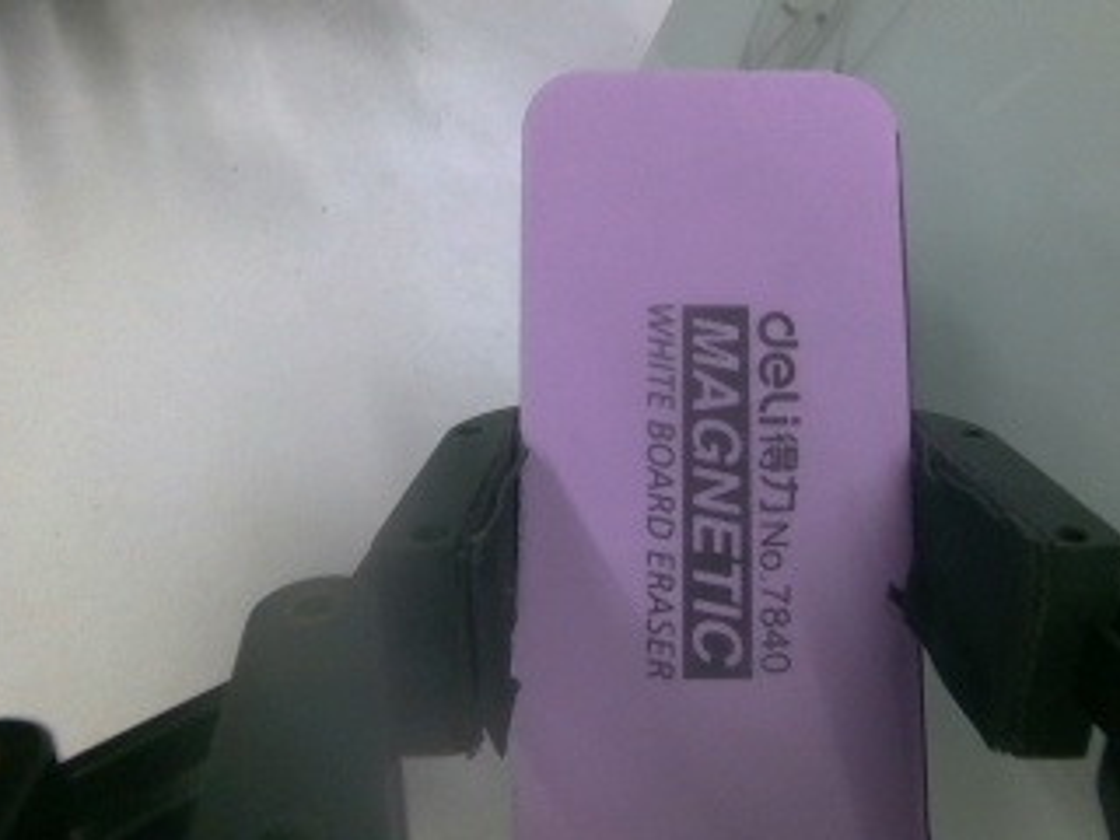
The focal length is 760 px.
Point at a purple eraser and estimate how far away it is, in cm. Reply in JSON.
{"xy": [719, 708], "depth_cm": 8.2}
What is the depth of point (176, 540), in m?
0.172
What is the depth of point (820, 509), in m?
0.084
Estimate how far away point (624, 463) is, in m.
0.085
